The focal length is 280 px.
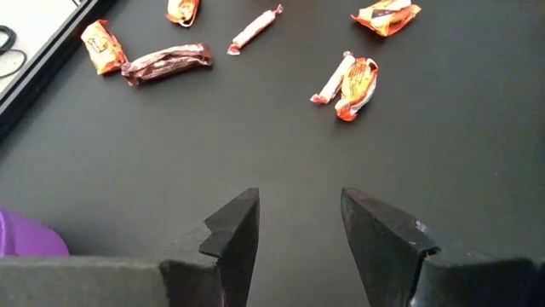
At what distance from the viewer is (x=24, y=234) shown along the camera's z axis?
7.35 inches

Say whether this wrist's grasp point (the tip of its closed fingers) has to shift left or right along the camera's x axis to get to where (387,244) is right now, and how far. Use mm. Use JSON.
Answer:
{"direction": "right", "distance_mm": 19}

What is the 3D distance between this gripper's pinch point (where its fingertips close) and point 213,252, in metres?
0.055

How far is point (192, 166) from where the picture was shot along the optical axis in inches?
10.59

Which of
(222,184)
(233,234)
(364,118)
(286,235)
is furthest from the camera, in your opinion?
(364,118)

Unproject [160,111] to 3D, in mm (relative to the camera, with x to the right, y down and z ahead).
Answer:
(-124, -48, 298)

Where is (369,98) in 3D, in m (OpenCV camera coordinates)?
(0.093, -0.056, 0.270)

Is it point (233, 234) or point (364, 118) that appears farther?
point (364, 118)

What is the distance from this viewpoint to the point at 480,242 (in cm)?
22.9

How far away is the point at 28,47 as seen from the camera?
5.150 feet

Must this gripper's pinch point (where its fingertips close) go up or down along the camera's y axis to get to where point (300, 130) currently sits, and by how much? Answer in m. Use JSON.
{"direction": "up", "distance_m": 0.045}

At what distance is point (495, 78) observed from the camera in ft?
0.976

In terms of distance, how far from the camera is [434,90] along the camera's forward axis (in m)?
0.294

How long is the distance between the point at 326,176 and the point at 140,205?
0.176m

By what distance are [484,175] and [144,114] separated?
344 millimetres

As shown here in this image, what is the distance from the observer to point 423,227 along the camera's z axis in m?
0.071

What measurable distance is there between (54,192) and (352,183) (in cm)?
28.4

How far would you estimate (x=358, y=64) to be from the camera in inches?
11.38

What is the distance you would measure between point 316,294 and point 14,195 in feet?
0.973

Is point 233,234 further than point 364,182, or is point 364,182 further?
point 364,182

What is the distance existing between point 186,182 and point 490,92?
0.328 meters

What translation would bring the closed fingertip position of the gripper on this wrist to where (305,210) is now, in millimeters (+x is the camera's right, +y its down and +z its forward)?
(17, 29, 137)

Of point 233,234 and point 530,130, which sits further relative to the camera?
point 530,130

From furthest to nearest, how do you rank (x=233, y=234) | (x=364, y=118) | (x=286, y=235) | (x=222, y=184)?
(x=364, y=118) > (x=222, y=184) > (x=286, y=235) > (x=233, y=234)

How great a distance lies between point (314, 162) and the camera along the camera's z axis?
0.266m

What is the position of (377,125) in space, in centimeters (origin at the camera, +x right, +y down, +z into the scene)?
(10.5, -3.1, 27.9)

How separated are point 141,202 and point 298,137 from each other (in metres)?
0.161
